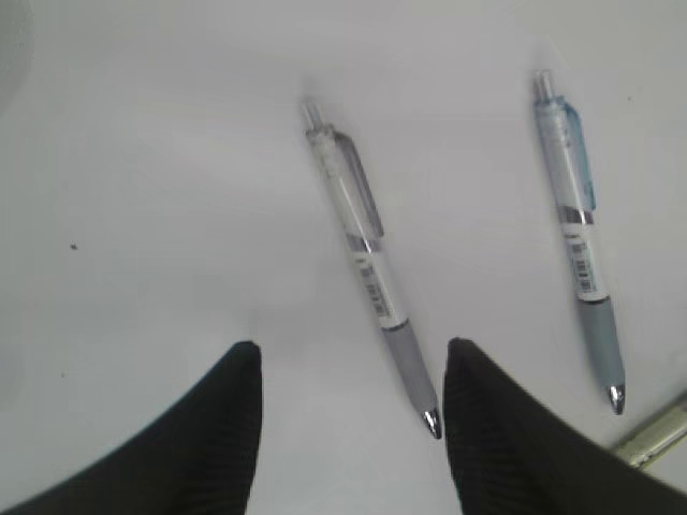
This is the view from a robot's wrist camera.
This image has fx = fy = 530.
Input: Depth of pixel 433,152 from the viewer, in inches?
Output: 8.0in
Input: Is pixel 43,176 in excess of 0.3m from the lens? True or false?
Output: false
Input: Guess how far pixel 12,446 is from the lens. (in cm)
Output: 20.6cm
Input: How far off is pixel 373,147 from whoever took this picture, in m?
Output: 0.200m
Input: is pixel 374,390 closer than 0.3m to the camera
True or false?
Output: true
